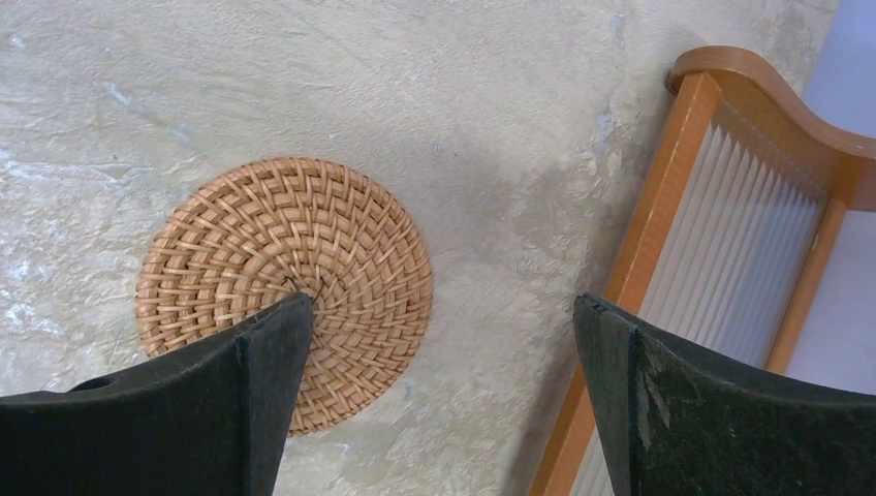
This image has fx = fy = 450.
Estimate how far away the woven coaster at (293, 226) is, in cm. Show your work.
Real size ≈ 9.7 cm
Opposite edges: (170, 218), (413, 353)
Size in the image = √((413 - 170)² + (353 - 218)²) = 278 px
Distance = focal length × real size / size in the image = 450 × 9.7 / 278 = 15.7 cm
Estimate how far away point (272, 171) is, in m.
0.144
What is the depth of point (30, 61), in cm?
11.5
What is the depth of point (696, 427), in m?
0.077
